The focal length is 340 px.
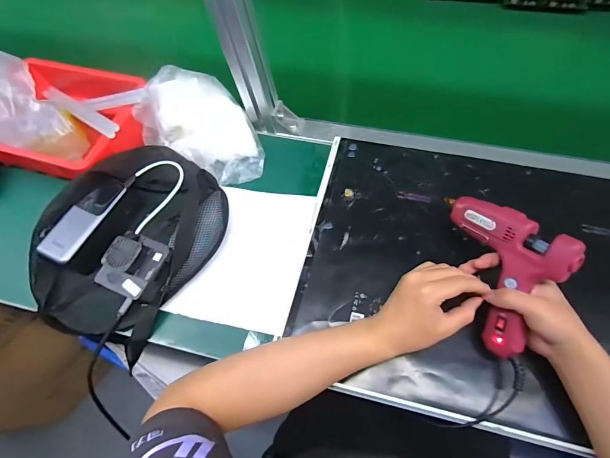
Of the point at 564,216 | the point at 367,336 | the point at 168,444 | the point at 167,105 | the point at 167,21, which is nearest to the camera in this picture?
the point at 168,444

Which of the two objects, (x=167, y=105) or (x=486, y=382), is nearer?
(x=486, y=382)

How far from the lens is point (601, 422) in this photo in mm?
313

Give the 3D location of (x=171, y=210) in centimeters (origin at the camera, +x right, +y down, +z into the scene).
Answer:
(-19.8, -2.7, 53.6)

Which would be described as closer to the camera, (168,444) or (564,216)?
(168,444)

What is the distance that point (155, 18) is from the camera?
1218 mm

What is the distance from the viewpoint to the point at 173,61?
132.1 cm

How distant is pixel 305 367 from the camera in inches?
14.84

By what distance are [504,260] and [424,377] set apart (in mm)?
163

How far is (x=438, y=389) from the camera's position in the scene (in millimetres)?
381

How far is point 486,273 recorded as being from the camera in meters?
0.384

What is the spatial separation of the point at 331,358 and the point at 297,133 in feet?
1.186

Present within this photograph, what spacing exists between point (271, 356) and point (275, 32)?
0.949 meters

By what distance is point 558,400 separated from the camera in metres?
0.354

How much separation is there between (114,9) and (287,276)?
1229 mm

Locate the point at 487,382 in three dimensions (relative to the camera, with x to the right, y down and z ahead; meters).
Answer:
(0.211, 0.177, 0.375)

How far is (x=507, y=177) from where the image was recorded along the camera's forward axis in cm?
48.0

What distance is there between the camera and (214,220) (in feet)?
1.681

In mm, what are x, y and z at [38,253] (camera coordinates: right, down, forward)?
(-352, 33, 495)

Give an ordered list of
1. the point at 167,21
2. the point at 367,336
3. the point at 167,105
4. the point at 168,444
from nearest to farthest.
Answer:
the point at 168,444
the point at 367,336
the point at 167,105
the point at 167,21

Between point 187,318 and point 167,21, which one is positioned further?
point 167,21

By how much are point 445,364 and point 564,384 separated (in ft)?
0.403

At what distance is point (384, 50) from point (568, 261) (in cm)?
87.4
